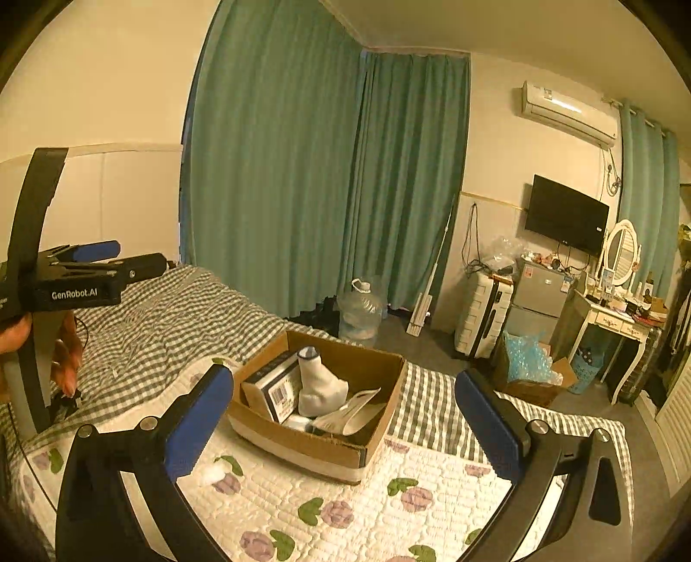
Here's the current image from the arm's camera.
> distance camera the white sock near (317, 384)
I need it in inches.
approximately 14.7 inches
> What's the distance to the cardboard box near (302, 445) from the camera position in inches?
approximately 10.9 inches
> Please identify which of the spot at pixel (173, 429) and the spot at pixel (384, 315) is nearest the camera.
the spot at pixel (173, 429)
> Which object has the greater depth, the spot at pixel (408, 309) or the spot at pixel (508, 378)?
the spot at pixel (408, 309)
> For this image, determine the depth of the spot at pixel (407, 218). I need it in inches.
approximately 82.2 inches
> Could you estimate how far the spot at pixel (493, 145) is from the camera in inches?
approximately 62.7 inches
